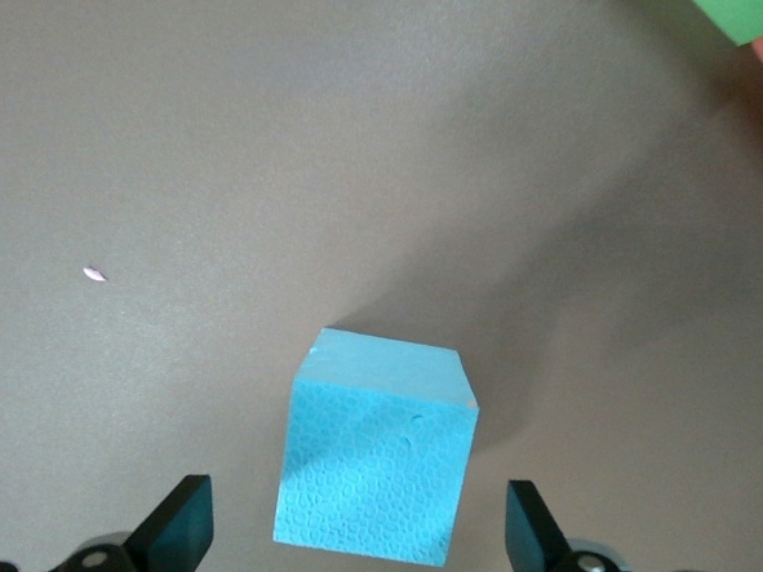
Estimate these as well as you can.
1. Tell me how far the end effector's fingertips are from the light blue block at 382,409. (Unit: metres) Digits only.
0.035
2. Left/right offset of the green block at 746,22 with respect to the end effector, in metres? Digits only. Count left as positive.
-0.134
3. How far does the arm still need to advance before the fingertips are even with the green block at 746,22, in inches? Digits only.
1.0
